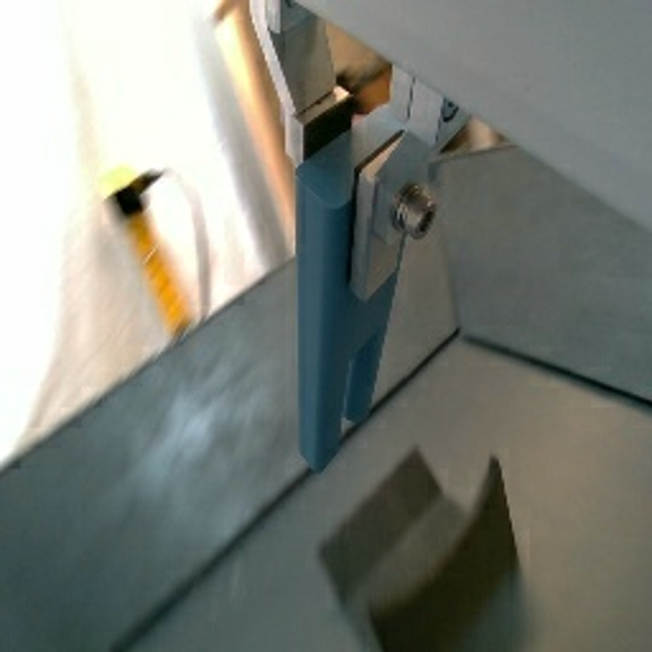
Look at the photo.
Give me the range from the camera to the peg at 332,306. Tell me briefly. Answer: About 14.0 cm from the camera.
Give me the range from the camera to the surface at 543,615. Tell me briefly. Answer: About 27.2 cm from the camera.
Give me the range from the camera to the fixture at 421,548. Tell me briefly. Answer: About 33.8 cm from the camera.
Give me the range from the camera to the surface at 59,47. Tell me briefly. Answer: About 51.4 cm from the camera.
Give me the range from the camera to the surface at 574,434. Tell me briefly. Answer: About 36.4 cm from the camera.
